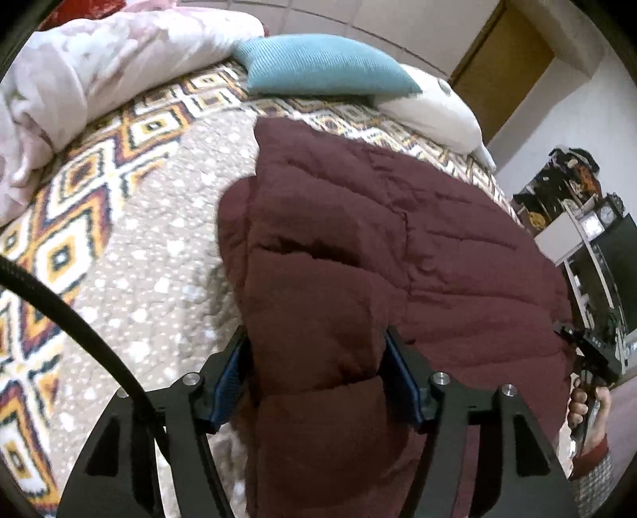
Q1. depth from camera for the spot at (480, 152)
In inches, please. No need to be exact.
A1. About 26 inches.

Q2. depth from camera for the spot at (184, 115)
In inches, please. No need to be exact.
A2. About 13 inches.

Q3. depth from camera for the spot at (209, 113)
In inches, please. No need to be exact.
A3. About 14 inches.

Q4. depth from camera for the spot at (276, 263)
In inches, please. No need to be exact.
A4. About 4 inches.

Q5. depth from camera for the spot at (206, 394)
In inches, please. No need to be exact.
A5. About 3 inches.

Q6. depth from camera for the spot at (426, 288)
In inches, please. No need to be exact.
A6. About 6 inches.

